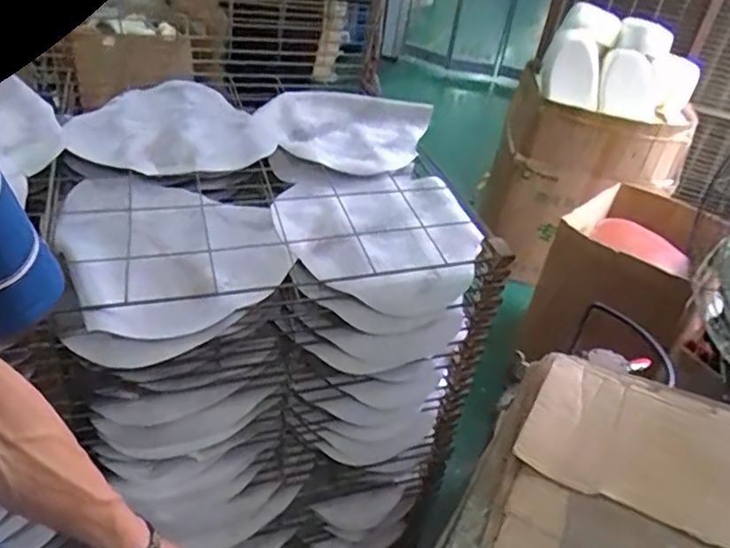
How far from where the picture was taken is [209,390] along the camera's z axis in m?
0.80

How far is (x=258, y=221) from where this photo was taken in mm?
872

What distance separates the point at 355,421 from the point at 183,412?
254 millimetres

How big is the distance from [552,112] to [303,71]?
1472 millimetres

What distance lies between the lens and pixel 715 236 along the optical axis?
6.843 feet

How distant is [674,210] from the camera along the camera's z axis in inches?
88.67

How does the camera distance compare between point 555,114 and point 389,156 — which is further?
point 555,114

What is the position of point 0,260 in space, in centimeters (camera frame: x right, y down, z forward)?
(-21.0, -0.8, 33.8)

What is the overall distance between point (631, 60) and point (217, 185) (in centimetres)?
208.0

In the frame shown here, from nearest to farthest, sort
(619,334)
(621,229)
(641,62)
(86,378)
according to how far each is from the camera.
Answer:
(86,378) → (619,334) → (621,229) → (641,62)

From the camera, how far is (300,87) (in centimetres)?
123.9

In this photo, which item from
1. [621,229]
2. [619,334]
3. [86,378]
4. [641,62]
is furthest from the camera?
[641,62]

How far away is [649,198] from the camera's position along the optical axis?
2.34 meters

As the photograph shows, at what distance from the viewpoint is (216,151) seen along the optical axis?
0.98 meters

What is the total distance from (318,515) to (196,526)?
23.4 centimetres

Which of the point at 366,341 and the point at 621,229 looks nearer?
the point at 366,341

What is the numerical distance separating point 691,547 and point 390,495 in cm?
50.8

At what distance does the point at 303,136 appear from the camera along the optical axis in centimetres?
105.6

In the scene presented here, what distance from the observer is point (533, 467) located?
82.5cm

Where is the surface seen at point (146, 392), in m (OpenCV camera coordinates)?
(-0.277, 0.150, 0.743)

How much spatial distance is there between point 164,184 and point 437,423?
0.60 metres

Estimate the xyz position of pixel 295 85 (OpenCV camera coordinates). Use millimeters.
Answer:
(-148, -400, 1250)

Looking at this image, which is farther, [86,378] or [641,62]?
[641,62]
